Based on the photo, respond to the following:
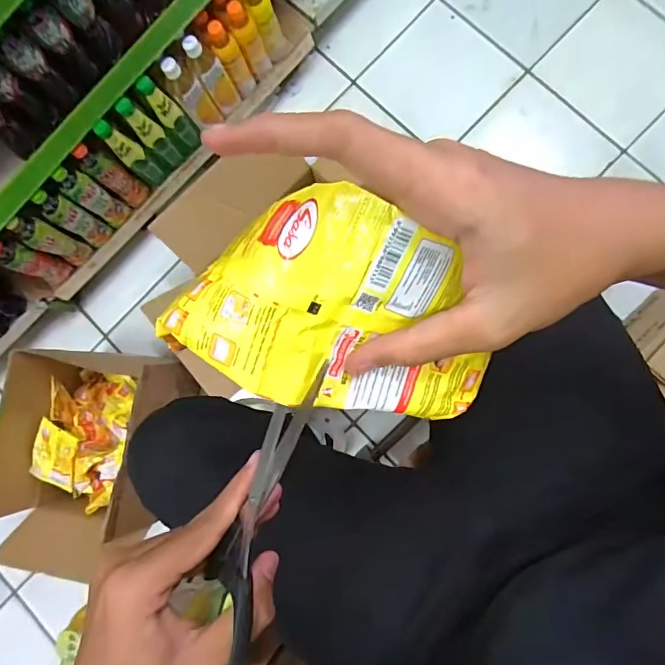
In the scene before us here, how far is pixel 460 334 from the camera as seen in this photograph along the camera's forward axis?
18.5cm

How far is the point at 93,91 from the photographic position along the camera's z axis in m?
0.823

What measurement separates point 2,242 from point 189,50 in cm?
52.4

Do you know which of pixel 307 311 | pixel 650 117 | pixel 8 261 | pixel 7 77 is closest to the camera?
pixel 307 311

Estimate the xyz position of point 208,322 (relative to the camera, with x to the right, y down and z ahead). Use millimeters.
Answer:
(-54, -4, 196)

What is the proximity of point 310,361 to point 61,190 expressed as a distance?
35.84 inches

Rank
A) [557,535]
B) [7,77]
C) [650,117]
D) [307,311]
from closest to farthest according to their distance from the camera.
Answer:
[307,311] < [557,535] < [7,77] < [650,117]

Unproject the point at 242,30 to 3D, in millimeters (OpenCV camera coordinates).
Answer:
(-186, -628, 932)

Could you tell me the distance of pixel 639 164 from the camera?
1.067 meters

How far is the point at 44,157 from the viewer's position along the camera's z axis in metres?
0.830

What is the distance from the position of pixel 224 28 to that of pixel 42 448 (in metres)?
0.943

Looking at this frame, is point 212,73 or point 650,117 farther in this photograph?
point 650,117

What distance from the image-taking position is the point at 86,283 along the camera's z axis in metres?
1.112

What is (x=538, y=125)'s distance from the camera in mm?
1120

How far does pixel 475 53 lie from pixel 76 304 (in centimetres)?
123.3

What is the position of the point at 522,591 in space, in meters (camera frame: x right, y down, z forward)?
(0.137, 0.187, 0.325)

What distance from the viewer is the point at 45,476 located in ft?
3.146

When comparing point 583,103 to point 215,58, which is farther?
point 583,103

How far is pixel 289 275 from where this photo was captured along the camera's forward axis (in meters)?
0.185

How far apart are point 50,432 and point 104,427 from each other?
10.1 centimetres

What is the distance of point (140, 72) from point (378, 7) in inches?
25.70

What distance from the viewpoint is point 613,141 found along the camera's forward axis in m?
1.075
